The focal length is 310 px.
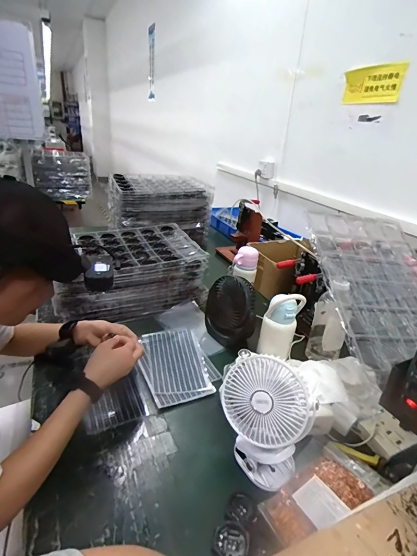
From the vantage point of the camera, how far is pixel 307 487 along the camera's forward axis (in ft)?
1.655

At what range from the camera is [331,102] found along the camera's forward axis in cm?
142.0

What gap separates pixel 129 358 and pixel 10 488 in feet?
0.830

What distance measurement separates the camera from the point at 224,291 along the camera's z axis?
2.854 feet

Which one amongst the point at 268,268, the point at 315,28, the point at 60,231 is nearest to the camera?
the point at 60,231

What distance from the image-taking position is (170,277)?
0.928 m

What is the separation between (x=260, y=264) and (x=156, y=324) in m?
0.421

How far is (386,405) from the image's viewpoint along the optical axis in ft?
1.700

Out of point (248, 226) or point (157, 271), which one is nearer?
point (157, 271)

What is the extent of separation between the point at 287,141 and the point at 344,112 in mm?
279

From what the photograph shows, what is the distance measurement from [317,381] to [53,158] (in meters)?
2.304

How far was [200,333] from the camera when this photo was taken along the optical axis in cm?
95.2

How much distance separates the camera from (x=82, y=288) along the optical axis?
82.0 cm

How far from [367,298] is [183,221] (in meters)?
0.929

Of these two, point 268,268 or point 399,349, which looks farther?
point 268,268

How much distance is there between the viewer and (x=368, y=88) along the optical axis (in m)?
1.152

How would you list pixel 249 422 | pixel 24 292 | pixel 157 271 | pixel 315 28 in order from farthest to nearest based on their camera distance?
1. pixel 315 28
2. pixel 157 271
3. pixel 249 422
4. pixel 24 292

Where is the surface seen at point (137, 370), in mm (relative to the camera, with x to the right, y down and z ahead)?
(-164, 215, 712)

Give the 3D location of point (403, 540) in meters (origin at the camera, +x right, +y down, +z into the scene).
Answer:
(0.215, 0.290, 0.339)

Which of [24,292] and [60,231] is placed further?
[60,231]

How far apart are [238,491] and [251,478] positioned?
0.031 meters

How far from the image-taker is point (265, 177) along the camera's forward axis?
1.729 m

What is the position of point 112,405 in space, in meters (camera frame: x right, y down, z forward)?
(-0.196, 0.259, 0.626)
